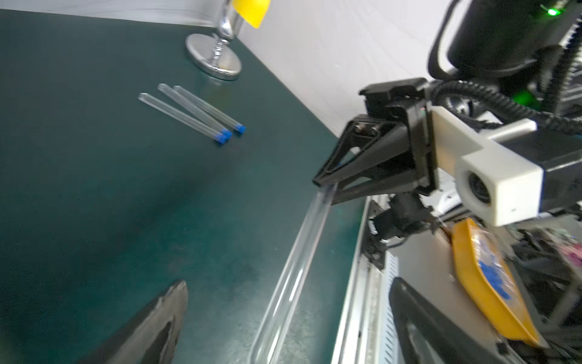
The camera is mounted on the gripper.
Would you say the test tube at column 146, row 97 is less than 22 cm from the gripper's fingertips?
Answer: no
